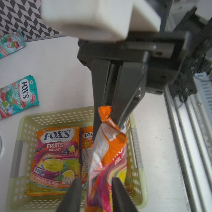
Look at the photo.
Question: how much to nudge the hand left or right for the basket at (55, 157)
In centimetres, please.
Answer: For the basket at (55, 157): 8.7 cm to the left.

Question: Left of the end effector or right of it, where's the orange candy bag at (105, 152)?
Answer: Should be right.

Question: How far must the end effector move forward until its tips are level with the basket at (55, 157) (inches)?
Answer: Approx. 6.4 in.

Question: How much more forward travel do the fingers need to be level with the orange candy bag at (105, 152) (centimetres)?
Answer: 1.1 cm along the approach axis.

